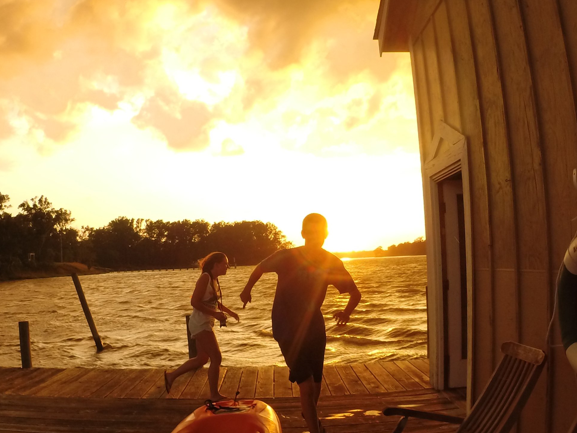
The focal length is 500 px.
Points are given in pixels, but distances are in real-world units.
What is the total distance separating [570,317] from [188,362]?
159 inches

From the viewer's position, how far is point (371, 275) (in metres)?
62.1

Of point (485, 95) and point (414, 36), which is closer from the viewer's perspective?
point (485, 95)

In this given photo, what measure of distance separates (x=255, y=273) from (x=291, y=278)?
12.6 inches

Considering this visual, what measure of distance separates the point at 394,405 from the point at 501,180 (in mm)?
2729

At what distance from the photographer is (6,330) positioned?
19.5m

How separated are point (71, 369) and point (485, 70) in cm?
739

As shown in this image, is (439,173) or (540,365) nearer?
(540,365)

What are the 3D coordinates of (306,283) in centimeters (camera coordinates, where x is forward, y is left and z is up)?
(390, -13, -52)

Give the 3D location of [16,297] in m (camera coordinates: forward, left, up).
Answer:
(35.31, 20.06, -5.96)

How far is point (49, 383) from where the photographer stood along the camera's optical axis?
6979 mm

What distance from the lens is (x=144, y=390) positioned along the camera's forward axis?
6.51 m

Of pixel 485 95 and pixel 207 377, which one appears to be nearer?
pixel 485 95

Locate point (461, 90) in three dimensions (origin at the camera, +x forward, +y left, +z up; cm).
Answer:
(511, -167, 123)

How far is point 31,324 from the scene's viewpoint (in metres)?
22.3

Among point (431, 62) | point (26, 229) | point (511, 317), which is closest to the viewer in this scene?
point (511, 317)

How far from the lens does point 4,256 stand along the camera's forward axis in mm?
55649

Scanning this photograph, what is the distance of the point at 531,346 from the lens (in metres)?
3.89

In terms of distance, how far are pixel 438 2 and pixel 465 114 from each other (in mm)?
1318

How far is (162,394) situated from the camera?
629cm

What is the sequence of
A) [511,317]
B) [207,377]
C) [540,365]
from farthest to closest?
1. [207,377]
2. [511,317]
3. [540,365]

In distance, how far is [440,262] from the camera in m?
5.92

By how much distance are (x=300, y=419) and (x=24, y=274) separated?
62.5 m
